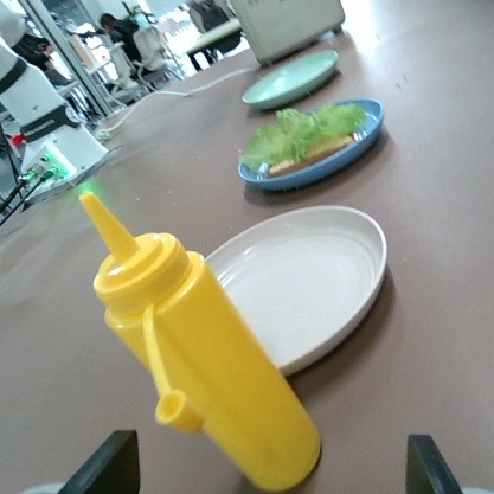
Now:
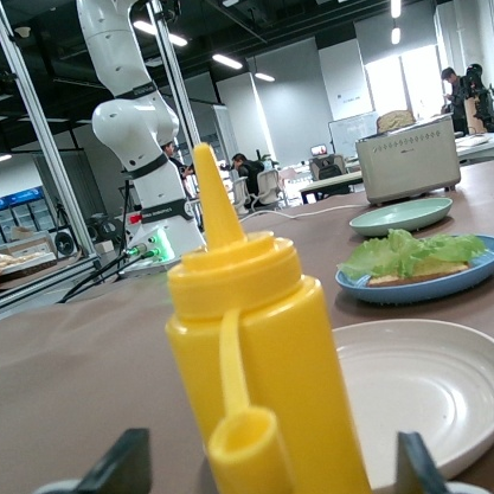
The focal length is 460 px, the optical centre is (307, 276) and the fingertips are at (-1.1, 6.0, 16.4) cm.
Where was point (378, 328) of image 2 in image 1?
[279, 223]
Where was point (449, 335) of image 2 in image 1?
[337, 218]
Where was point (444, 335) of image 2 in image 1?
[333, 219]
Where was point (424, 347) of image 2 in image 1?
[321, 231]
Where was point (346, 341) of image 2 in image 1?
[255, 240]
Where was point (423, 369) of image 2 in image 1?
[321, 250]
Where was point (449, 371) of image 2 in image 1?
[341, 248]
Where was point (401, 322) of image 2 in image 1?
[297, 214]
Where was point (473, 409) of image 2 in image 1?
[359, 277]
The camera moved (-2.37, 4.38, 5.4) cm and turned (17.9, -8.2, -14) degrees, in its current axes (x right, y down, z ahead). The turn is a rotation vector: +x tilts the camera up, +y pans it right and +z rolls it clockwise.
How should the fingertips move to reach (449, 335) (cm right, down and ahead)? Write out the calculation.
Same point in image 1: (337, 218)
Lens distortion: small
With the camera's turn undone = (337, 218) rotated by (-17.9, 8.2, 14) degrees = (401, 380)
Shift in x = 401 − 449 = -48 px
Pixels from centre = 401 − 307 = 94 px
Depth = (focal length × move right − pixels from centre × move ahead) / shift = (460 × (-2.37) − 94 × 5.4) / (-48) = (-1090.2 − 507.6) / (-48) = -1597.8 / (-48) = 33.3 cm
Right of the camera = (x − centre x) × depth / focal length = (449 − 307) × 33.3 / 460 = 10.3 cm
Down from the camera = (y − centre y) × depth / focal length = (335 − 276) × 33.3 / 460 = 4.3 cm
From the fingertips = (right, down, depth) − fingertips = (10.3, 4.3, 33.3) − (-1.1, 6.0, 16.4) = (11.4, -1.7, 16.9) cm
Would closing now pinch that exact spot? no
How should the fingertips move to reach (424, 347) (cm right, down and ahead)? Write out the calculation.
Same point in image 1: (321, 231)
Lens distortion: small
With the camera's turn undone = (321, 231) rotated by (-17.9, 8.2, 14) degrees = (381, 389)
Shift in x = 381 − 424 = -43 px
Pixels from centre = 381 − 307 = 74 px
Depth = (focal length × move right − pixels from centre × move ahead) / shift = (460 × (-2.37) − 74 × 5.4) / (-43) = (-1090.2 − 399.6) / (-43) = -1489.8 / (-43) = 34.6 cm
Right of the camera = (x − centre x) × depth / focal length = (424 − 307) × 34.6 / 460 = 8.8 cm
Down from the camera = (y − centre y) × depth / focal length = (347 − 276) × 34.6 / 460 = 5.3 cm
From the fingertips = (right, down, depth) − fingertips = (8.8, 5.3, 34.6) − (-1.1, 6.0, 16.4) = (9.9, -0.7, 18.2) cm
Would closing now pinch that exact spot? no
